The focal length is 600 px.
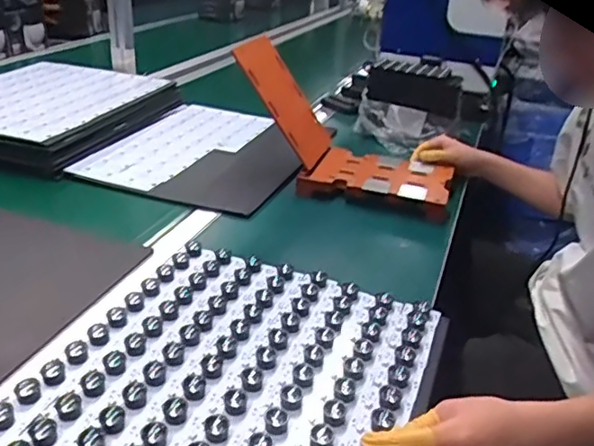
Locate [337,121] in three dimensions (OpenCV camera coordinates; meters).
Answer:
(0.102, -0.253, 1.487)

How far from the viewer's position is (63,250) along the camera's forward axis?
766mm

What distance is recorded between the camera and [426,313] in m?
0.702

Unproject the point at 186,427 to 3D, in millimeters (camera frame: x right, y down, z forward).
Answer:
(-100, 185, 538)

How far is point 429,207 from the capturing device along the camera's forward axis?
3.141 feet

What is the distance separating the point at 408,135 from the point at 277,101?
0.393 m

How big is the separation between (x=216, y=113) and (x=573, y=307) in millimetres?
841

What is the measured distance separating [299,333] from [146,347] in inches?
6.69

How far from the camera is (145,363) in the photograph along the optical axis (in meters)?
0.608

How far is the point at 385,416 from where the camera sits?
55.1 cm

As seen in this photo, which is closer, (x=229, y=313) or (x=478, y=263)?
(x=229, y=313)

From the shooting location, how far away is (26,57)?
71.42 inches

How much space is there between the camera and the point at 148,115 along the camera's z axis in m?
1.246

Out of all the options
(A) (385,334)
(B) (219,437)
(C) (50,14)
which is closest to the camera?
(B) (219,437)

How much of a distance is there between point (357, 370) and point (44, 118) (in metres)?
0.792

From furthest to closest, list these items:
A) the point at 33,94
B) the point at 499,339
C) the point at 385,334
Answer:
1. the point at 33,94
2. the point at 499,339
3. the point at 385,334

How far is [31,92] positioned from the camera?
4.068ft

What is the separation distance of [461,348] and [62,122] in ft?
2.629

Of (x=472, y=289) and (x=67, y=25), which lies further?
(x=67, y=25)

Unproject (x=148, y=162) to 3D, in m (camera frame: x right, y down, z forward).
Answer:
(-0.270, -0.111, 1.087)

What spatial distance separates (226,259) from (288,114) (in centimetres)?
31.2

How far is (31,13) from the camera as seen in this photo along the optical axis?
174.8cm

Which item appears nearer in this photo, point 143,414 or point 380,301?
point 143,414
